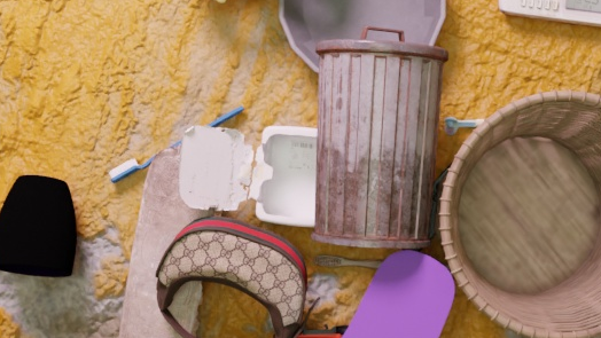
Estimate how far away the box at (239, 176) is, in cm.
112.1
